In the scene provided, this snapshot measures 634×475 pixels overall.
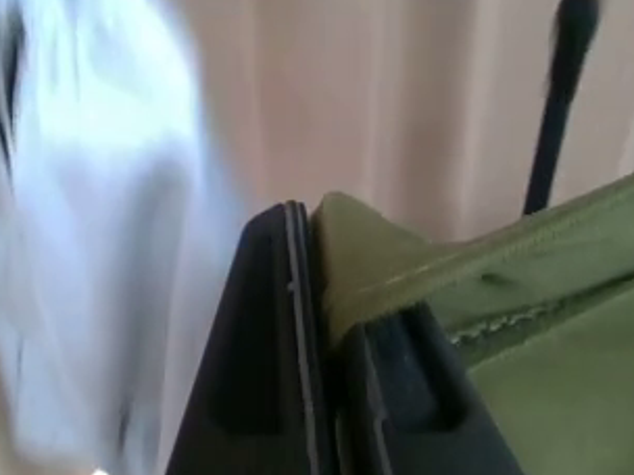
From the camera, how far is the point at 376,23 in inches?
26.86

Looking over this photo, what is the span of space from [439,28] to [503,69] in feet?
0.377

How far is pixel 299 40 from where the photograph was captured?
66.0 centimetres

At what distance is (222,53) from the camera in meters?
0.637

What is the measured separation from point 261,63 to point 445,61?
0.704 ft

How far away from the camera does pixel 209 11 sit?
0.608m

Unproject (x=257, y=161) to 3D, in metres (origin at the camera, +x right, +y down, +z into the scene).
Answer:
(-0.064, -0.082, 0.724)

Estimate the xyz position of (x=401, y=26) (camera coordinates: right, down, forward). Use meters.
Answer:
(0.084, -0.214, 0.698)

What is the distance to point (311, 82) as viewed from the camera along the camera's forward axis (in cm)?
69.4

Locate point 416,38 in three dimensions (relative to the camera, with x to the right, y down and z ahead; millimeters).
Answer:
(101, -206, 716)

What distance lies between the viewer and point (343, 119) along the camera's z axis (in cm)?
73.5

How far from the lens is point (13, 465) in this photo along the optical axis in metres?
0.782

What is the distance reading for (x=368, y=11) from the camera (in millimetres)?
671

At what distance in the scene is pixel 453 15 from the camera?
72.3 centimetres
